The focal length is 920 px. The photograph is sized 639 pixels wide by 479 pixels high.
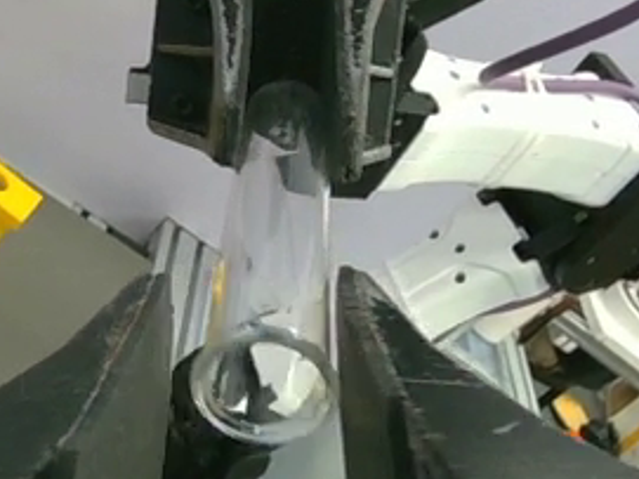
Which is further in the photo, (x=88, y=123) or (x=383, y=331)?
(x=88, y=123)

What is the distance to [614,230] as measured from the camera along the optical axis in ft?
1.839

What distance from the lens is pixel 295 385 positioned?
0.137 m

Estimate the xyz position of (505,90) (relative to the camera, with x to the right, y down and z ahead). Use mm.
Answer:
(94, -76, 474)

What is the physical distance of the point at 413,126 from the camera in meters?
0.418

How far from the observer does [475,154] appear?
0.471m

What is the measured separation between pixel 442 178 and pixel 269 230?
324mm

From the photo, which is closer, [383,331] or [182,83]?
[383,331]

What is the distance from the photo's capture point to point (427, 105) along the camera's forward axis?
0.424 metres

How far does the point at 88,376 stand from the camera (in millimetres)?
97

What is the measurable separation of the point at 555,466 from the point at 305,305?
0.235ft

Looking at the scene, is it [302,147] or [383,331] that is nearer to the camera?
[383,331]

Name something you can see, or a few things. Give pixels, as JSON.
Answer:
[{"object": "clear tube", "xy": [274, 293]}]

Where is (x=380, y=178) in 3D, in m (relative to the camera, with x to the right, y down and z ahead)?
(0.027, -0.028, 0.422)

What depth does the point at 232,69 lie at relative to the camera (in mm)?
200

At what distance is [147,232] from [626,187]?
0.544 metres

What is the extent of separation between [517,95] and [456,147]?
49mm

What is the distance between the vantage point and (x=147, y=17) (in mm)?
808
